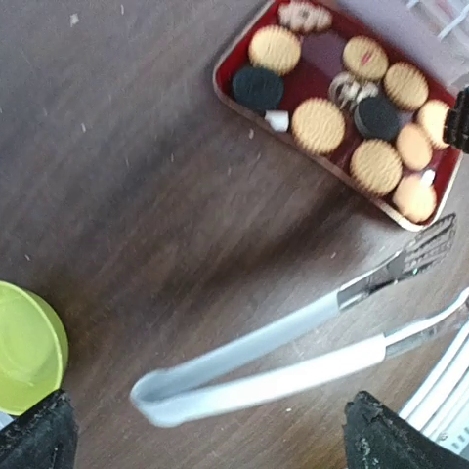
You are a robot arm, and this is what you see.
move needed by the fingertips to reach the red tray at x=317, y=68, gripper frame
Answer: 101 millimeters right, 128 millimeters up and 255 millimeters forward in the gripper frame.
you're the gripper. is the lime-green round bowl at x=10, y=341 less than 320 millimeters from your fingertips? Return a boolean.
Answer: True
